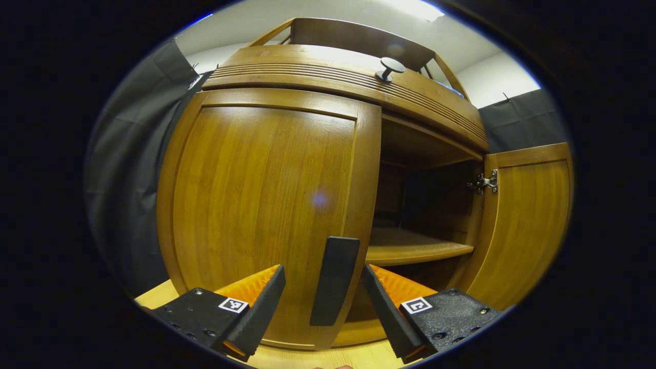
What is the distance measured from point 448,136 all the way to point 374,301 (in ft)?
1.114

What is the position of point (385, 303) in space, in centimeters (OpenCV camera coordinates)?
(3.8, 8.4, 7.4)

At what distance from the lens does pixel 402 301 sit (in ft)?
0.234

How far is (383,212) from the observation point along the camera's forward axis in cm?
56.6

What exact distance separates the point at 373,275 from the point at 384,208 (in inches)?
18.92

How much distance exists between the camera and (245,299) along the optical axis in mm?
72

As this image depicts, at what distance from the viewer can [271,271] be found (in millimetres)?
121

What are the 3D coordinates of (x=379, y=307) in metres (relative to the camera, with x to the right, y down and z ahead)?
(0.037, 0.095, 0.080)

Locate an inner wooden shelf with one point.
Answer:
[410, 249]

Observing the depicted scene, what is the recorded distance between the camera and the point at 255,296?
0.257ft

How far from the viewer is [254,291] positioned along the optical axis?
0.275ft

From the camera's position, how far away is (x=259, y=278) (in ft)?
0.342

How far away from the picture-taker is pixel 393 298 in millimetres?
77
